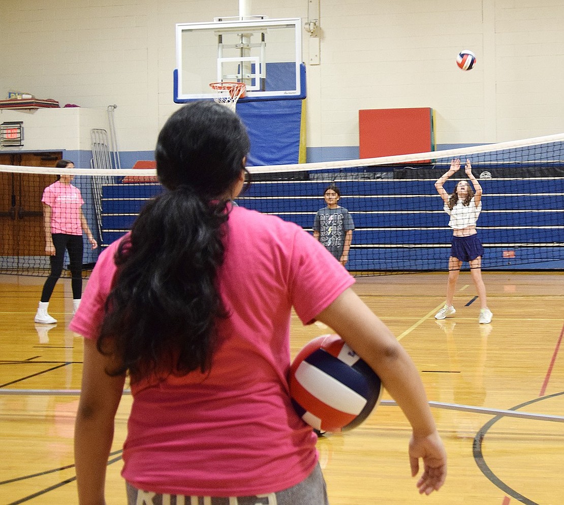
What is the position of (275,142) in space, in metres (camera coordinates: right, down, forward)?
(-0.12, -2.05, 13.09)

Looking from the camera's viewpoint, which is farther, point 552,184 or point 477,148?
point 552,184

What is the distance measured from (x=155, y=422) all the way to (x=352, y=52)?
12.9 metres

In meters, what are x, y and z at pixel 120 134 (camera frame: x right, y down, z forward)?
(-3.25, -2.37, 14.17)

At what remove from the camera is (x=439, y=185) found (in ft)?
24.4

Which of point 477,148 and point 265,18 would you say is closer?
point 477,148

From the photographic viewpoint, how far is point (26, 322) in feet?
26.0

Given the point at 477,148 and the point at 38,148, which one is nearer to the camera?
the point at 477,148

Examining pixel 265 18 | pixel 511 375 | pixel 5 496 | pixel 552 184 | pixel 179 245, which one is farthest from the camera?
pixel 552 184

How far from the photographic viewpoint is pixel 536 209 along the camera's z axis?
1191cm

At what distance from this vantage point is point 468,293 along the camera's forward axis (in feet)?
33.2

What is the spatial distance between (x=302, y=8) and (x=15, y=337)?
9100 millimetres

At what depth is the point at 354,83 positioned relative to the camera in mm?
13320

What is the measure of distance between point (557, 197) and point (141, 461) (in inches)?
463

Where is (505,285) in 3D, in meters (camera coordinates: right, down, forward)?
(3.44, 0.50, 10.82)

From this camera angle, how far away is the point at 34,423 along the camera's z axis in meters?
4.05

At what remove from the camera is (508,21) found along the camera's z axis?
12711 millimetres

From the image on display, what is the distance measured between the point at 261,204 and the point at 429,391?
8.13m

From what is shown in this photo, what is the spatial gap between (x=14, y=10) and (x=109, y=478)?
1367 centimetres

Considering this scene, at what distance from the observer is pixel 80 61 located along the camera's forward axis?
1427 centimetres

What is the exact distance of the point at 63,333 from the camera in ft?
23.5

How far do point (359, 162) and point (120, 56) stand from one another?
9.83m

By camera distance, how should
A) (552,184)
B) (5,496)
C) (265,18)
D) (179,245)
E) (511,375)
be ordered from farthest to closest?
(552,184), (265,18), (511,375), (5,496), (179,245)
